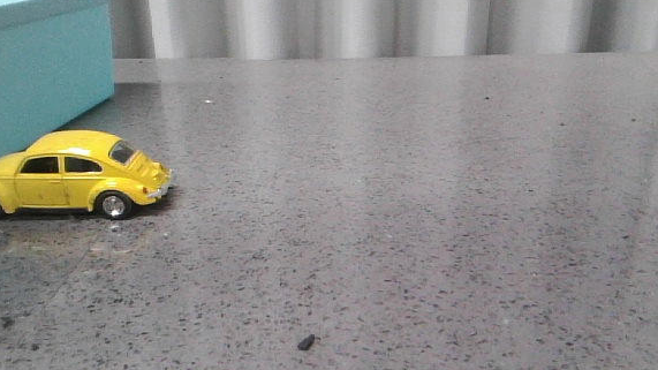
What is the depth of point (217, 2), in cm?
77.5
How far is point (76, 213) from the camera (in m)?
0.306
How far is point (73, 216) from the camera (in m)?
0.306
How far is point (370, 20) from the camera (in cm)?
70.8
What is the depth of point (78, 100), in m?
0.478
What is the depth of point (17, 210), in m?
0.308
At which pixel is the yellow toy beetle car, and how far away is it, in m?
(69, 170), 0.301 m
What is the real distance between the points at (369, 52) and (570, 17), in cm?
25.3
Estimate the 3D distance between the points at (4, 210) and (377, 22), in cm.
52.7
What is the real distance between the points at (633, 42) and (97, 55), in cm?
63.6
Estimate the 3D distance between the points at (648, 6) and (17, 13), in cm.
69.0
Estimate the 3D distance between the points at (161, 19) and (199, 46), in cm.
5.9
